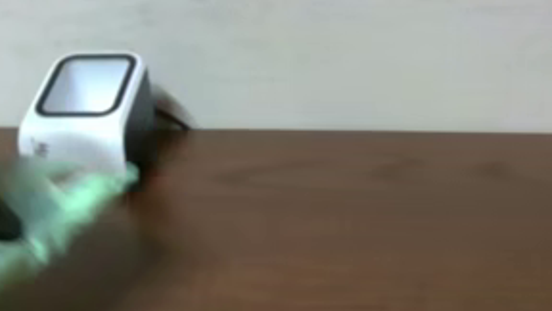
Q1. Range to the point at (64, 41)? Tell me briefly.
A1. The distance between the lens and the point at (64, 41) is 24in.

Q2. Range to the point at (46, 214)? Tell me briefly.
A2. The distance between the lens and the point at (46, 214) is 12in.

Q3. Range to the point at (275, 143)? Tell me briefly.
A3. The distance between the lens and the point at (275, 143) is 23in.

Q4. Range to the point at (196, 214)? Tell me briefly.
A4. The distance between the lens and the point at (196, 214) is 19in.

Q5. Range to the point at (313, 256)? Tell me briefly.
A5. The distance between the lens and the point at (313, 256) is 17in.

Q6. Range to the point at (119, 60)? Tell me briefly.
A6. The distance between the lens and the point at (119, 60) is 22in.

